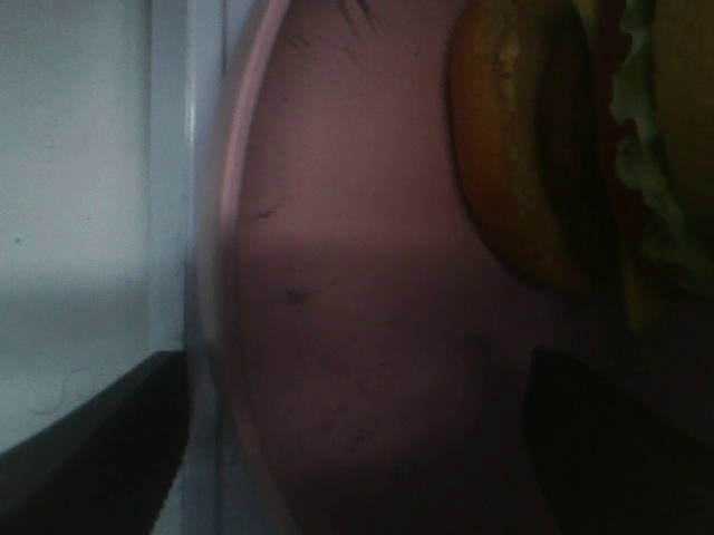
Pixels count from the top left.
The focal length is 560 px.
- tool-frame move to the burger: right: 2.2 inches, up: 2.3 inches, forward: 1.5 inches
